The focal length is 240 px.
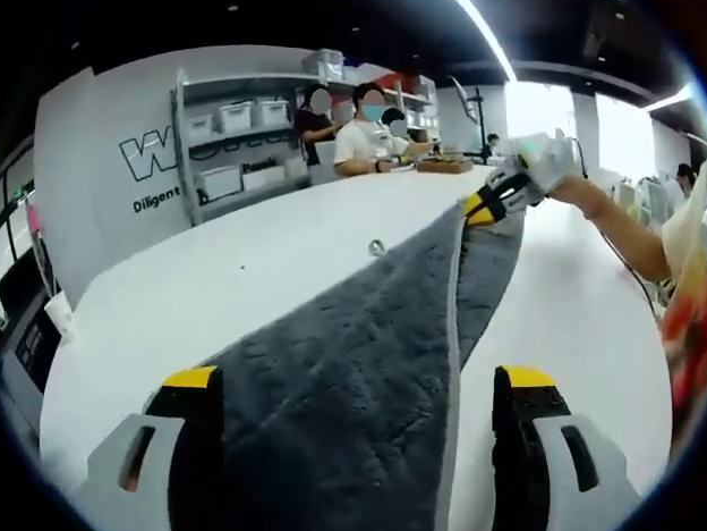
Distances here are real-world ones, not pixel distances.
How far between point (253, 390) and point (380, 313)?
132 millimetres

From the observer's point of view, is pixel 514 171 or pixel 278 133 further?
pixel 278 133

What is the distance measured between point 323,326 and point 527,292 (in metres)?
0.223

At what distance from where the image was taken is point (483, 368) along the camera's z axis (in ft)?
0.489

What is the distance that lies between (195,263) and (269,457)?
0.432 m

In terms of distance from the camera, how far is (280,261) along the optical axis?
36.6cm

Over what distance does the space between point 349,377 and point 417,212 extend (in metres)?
0.431

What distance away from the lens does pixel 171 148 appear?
1681 millimetres

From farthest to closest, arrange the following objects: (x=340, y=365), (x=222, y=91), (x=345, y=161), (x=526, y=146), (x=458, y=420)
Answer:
1. (x=222, y=91)
2. (x=345, y=161)
3. (x=526, y=146)
4. (x=340, y=365)
5. (x=458, y=420)

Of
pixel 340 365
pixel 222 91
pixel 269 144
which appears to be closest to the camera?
pixel 340 365

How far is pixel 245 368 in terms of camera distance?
0.173 meters

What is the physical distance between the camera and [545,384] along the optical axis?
6.5 centimetres

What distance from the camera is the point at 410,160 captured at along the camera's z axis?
58.40 inches

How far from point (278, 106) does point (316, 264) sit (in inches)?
87.99

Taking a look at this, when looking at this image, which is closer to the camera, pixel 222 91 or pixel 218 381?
pixel 218 381

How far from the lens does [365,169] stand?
4.433 feet

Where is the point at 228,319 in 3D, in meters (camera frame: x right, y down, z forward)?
(-0.143, 0.061, 0.243)

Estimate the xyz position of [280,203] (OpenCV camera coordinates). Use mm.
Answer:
(-271, -228, 841)

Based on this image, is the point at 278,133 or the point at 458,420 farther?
the point at 278,133

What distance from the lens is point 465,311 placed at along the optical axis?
20.6 cm

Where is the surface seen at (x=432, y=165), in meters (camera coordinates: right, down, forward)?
(0.440, -0.563, 1.215)

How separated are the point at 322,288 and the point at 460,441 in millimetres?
217

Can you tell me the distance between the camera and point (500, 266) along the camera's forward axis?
0.267m
